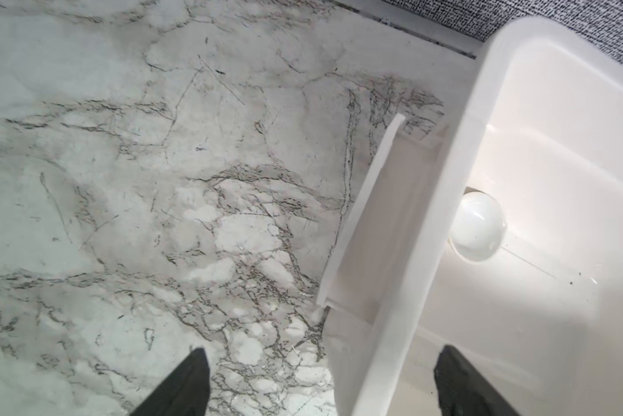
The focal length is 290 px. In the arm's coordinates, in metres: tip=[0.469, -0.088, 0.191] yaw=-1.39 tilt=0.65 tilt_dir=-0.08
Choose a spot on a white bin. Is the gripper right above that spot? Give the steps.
White bin: at (588, 319)
Where the gripper would land: (279, 288)
Gap right in the picture ~ 0.342 m
Gap up in the picture ~ -0.041 m
Picture right, in the arm's axes = (cos(yaw), sin(yaw)) = (cos(-1.39), sin(-1.39)) = (0.180, -0.984)
Picture up, in the arm's axes = (-sin(yaw), cos(yaw)) = (0.984, 0.180)
Move = gap right * picture right + gap up * picture up = 0.342 * (0.180, -0.984) + (-0.041) * (0.984, 0.180) = (0.021, -0.344) m
Target = tip + move = (0.469, -0.088) + (0.021, -0.344) = (0.490, -0.432) m
Length of the move = sqrt(0.021**2 + (-0.344)**2) = 0.345 m
Lined up (within 0.02 m)? 0.345 >= 0.02, so no
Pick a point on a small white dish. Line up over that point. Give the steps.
Small white dish: at (477, 230)
Where the gripper would land: (279, 288)
Gap right in the picture ~ 0.205 m
Gap up in the picture ~ 0.051 m
Picture right, in the arm's axes = (cos(yaw), sin(yaw)) = (cos(-1.39), sin(-1.39)) = (0.180, -0.984)
Picture up, in the arm's axes = (-sin(yaw), cos(yaw)) = (0.984, 0.180)
Move = gap right * picture right + gap up * picture up = 0.205 * (0.180, -0.984) + 0.051 * (0.984, 0.180) = (0.087, -0.193) m
Target = tip + move = (0.469, -0.088) + (0.087, -0.193) = (0.556, -0.281) m
Length of the move = sqrt(0.087**2 + (-0.193)**2) = 0.212 m
Lined up already (within 0.02 m)? 0.212 >= 0.02, so no
